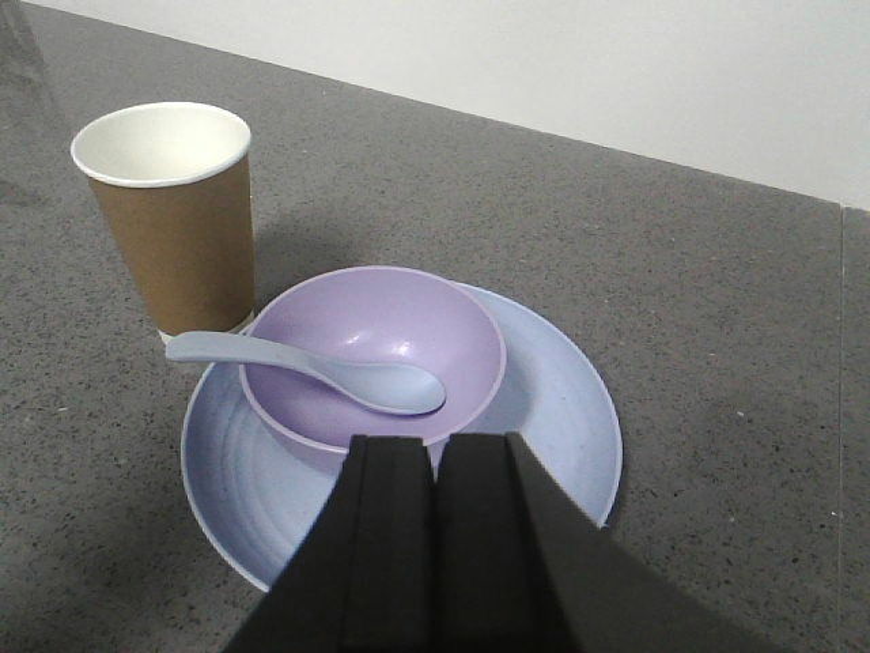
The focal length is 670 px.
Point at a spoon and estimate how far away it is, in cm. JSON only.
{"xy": [397, 388], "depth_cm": 39.4}
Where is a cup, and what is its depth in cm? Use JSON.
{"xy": [165, 163], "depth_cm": 40.2}
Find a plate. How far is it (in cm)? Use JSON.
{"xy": [254, 495], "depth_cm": 33.3}
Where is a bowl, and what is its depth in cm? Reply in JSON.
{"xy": [373, 312], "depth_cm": 40.5}
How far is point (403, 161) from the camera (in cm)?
62.2
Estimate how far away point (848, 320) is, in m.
0.479
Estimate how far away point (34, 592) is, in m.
0.302
